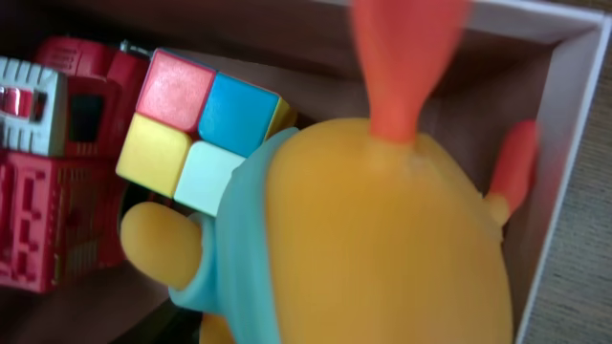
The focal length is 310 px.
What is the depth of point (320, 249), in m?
0.060
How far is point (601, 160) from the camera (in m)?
0.146
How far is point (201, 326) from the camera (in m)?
0.076
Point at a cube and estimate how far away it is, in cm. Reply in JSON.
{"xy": [156, 146], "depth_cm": 11.0}
